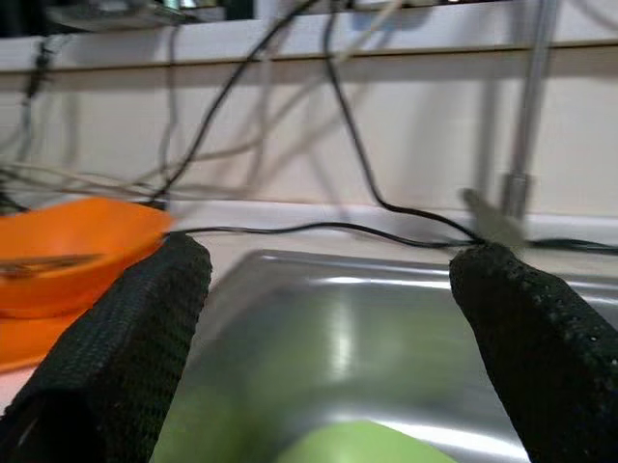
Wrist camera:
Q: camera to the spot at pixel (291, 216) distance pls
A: Approximately 47.5 cm.
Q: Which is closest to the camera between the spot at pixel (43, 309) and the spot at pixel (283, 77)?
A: The spot at pixel (43, 309).
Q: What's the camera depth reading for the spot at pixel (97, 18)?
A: Approximately 40.5 cm.
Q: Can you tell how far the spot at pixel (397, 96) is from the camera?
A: Approximately 41.2 cm.
